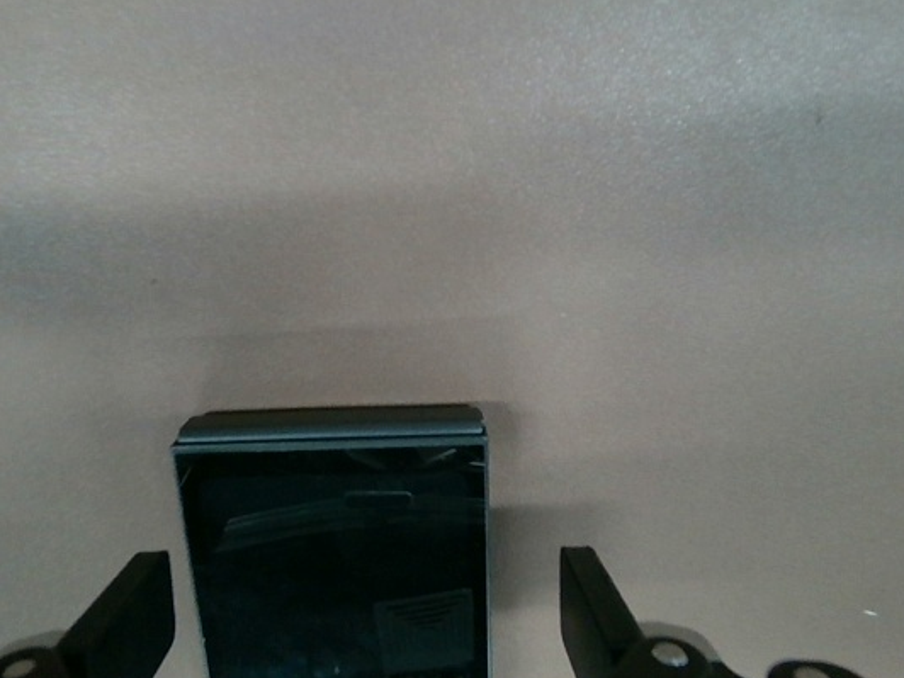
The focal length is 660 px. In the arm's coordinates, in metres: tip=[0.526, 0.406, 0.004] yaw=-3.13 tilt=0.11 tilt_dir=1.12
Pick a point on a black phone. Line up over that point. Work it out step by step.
Black phone: at (330, 575)
Where the gripper would land: (367, 561)
Offset right in the image ~ -0.007 m
Offset up in the image ~ 0.005 m, ignoring height (the point only appears below the landing spot because of the viewpoint)
Image right, in the arm's axes = (cos(yaw), sin(yaw)) = (cos(-3.13), sin(-3.13)) = (-1.000, -0.012)
Image up, in the arm's axes = (-sin(yaw), cos(yaw)) = (0.012, -1.000)
Move = offset right * image right + offset up * image up = -0.007 * (-1.000, -0.012) + 0.005 * (0.012, -1.000) = (0.007, -0.005) m
New position = tip + move = (0.526, 0.406) + (0.007, -0.005) = (0.533, 0.401) m
Length of the move = sqrt(0.007**2 + (-0.005)**2) = 0.009 m
Lined up already (within 0.02 m)? 0.009 < 0.02, so yes
